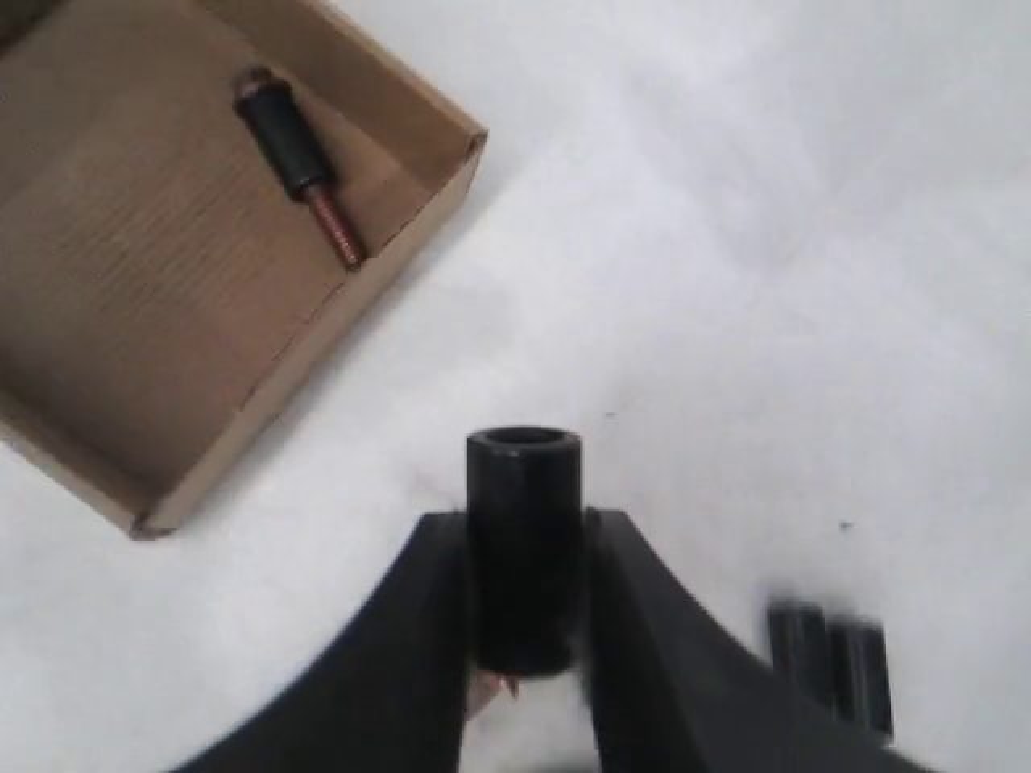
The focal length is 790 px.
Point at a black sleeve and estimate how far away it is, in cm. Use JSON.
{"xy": [525, 554], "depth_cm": 10.5}
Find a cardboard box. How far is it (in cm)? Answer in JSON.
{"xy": [322, 332], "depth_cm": 22.2}
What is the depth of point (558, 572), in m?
0.106
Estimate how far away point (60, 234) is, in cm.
23.5
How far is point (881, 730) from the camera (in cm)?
24.7
